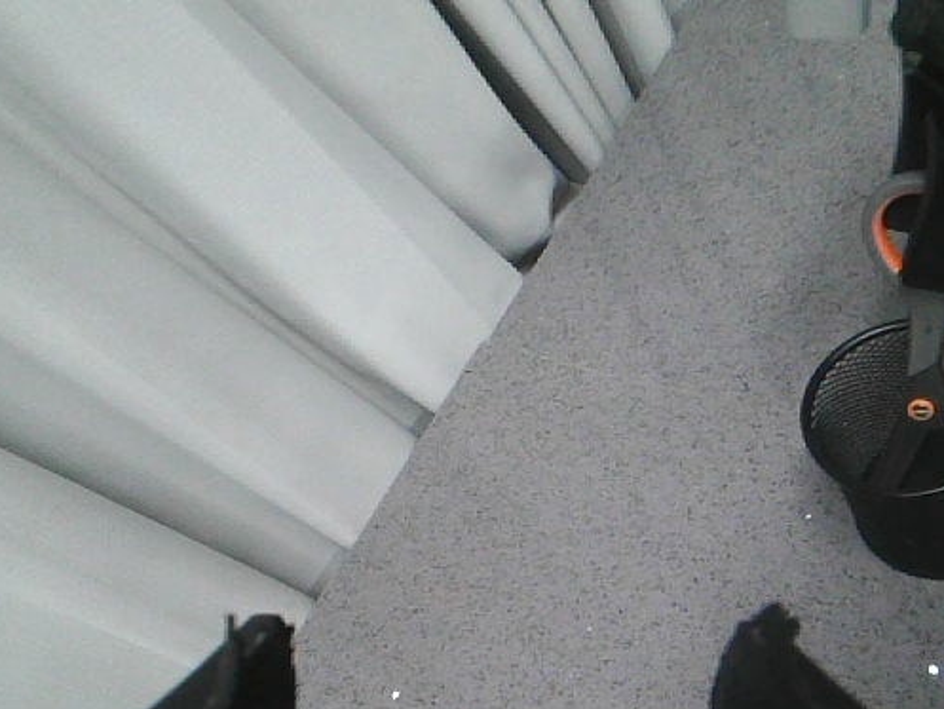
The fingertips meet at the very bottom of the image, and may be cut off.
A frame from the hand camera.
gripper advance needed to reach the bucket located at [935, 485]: 24.5 centimeters.
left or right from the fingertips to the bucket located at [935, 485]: Right.
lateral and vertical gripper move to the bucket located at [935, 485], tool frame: 17.5 centimeters right, 8.6 centimeters down.
